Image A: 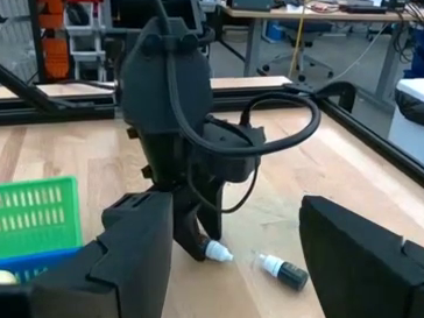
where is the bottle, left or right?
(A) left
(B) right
(B) right
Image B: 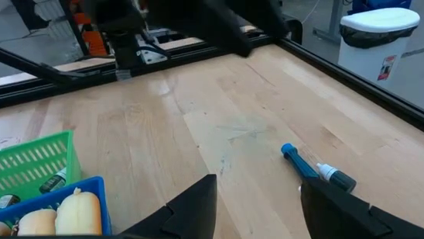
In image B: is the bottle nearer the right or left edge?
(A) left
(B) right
(A) left
